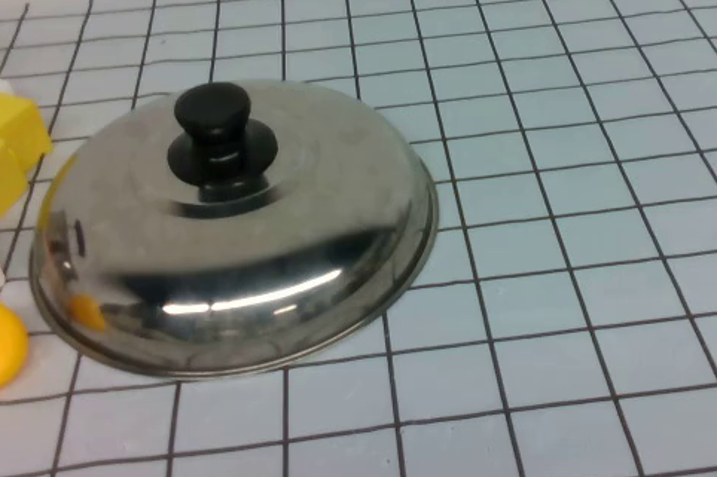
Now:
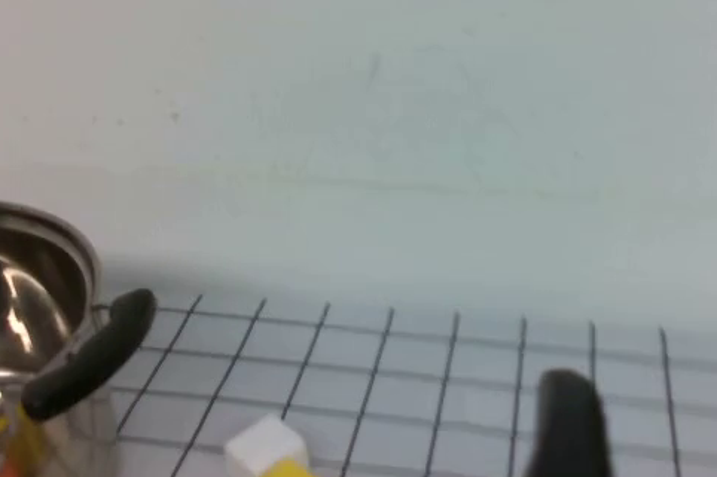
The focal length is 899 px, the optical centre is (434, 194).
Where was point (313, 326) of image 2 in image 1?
[16, 19]
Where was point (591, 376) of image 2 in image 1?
[280, 10]
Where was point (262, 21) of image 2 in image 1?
out of view
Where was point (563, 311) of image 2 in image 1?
out of view
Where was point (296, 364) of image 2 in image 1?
[3, 48]
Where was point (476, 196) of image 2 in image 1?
out of view
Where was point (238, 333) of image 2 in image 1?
out of view
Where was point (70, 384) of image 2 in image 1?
out of view
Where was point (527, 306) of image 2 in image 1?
out of view
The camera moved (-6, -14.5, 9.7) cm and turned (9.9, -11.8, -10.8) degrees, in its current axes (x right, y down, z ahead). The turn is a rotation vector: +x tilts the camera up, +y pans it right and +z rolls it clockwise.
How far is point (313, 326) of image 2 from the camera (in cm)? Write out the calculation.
Match in image 1: (16, 19)
Lens distortion: small
With the camera's turn undone = (16, 19) rotated by (-9.9, 11.8, 10.8) degrees = (252, 131)
Parallax in y = 131 - 326 = -195 px
Pixels from centre = 131 - 194 = -63 px
Depth = (focal length × move down - pixels from centre × move ahead) / parallax = (899 × (-14.5) - (-63) × 9.7) / (-195) = (-13035.5 - (-611.1)) / (-195) = -12424.4 / (-195) = 63.7 cm
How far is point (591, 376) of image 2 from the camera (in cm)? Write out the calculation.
Match in image 1: (280, 10)
Lens distortion: small
With the camera's turn undone = (280, 10) rotated by (-9.9, 11.8, 10.8) degrees = (489, 161)
Parallax in y = 161 - 376 = -215 px
Pixels from centre = 161 - 194 = -33 px
Depth = (focal length × move down - pixels from centre × move ahead) / parallax = (899 × (-14.5) - (-33) × 9.7) / (-215) = (-13035.5 - (-320.1)) / (-215) = -12715.4 / (-215) = 59.1 cm
